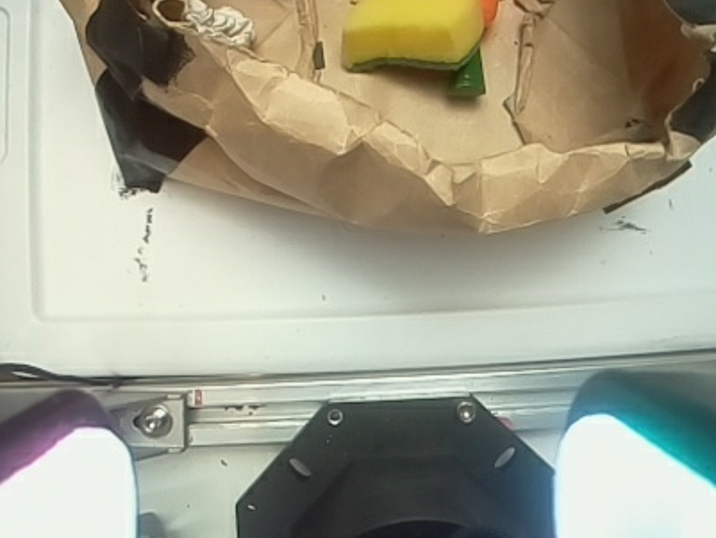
<question>What's the camera's distance to the spot at pixel [595, 11]?
(A) 27.5 cm
(B) 49.5 cm</question>
<answer>(A) 27.5 cm</answer>
<question>What's the camera's distance to the spot at pixel [300, 406]?
(A) 55.0 cm
(B) 30.8 cm</question>
<answer>(B) 30.8 cm</answer>
<question>What's the camera's distance to the spot at pixel [374, 49]?
(A) 149.6 cm
(B) 83.9 cm
(C) 47.0 cm
(D) 26.4 cm</question>
<answer>(D) 26.4 cm</answer>
<question>What's the camera's distance to the spot at pixel [431, 100]?
(A) 13.8 cm
(B) 28.2 cm</question>
<answer>(B) 28.2 cm</answer>
<question>What's the camera's distance to the spot at pixel [381, 93]?
(A) 8.5 cm
(B) 15.4 cm
(C) 28.0 cm</question>
<answer>(C) 28.0 cm</answer>
<question>What's the camera's distance to the spot at pixel [509, 42]?
(A) 61.6 cm
(B) 28.5 cm
(C) 13.2 cm</question>
<answer>(B) 28.5 cm</answer>
<question>How far is the spot at pixel [540, 42] from where the picture was taken?
(A) 28.3 cm
(B) 19.2 cm</question>
<answer>(A) 28.3 cm</answer>
<question>Measure how far the spot at pixel [374, 49] and the spot at pixel [595, 11] are from each other.
(A) 11.0 cm
(B) 19.6 cm
(C) 6.2 cm</question>
<answer>(A) 11.0 cm</answer>
